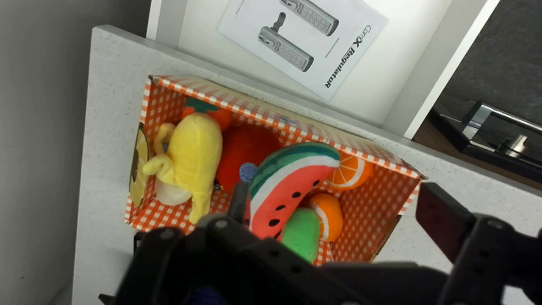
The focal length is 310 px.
Is the top drawer at (381, 80) less than 0.6 m out from the lens? (Y/N)
Y.
Is the watermelon at (292, 187) less than 0.4 m out from the lens? (Y/N)
Y.
Is the green toy at (302, 234) less than 0.14 m out from the lens? (Y/N)
N.
Is the sheet at (330, 55) less than 0.8 m out from the lens? (Y/N)
Y.
